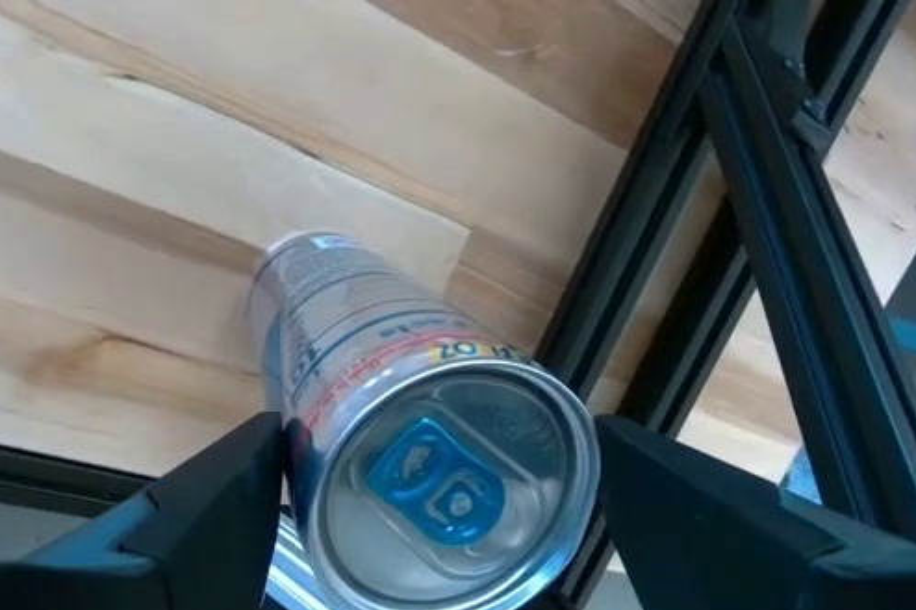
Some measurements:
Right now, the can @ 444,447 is 0.5 inches from the gripper tips.
